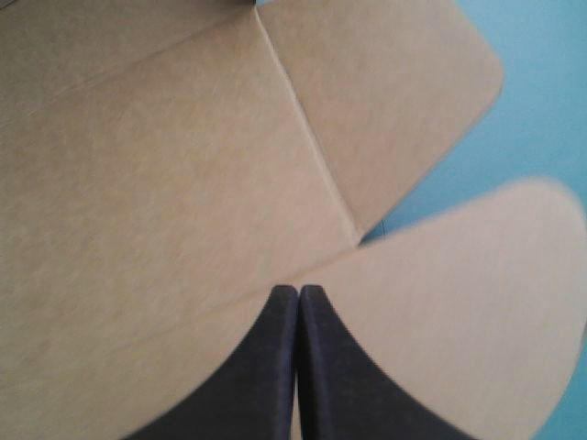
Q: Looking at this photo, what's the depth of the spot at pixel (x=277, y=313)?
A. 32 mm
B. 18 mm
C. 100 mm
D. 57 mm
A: C. 100 mm
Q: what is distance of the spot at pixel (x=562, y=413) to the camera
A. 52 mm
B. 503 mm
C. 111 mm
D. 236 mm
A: D. 236 mm
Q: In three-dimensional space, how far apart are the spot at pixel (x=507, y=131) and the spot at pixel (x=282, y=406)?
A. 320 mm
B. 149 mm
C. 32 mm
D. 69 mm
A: A. 320 mm
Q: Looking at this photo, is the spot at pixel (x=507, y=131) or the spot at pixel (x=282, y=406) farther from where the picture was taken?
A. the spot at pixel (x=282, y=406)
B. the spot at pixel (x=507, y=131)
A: B. the spot at pixel (x=507, y=131)
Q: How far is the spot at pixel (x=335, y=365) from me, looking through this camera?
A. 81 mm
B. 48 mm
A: A. 81 mm
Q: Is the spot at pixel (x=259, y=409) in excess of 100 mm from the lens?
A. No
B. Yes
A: A. No
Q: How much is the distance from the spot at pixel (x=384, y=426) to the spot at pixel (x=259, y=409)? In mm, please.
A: 18 mm
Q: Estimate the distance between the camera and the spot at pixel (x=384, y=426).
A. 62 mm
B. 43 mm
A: A. 62 mm
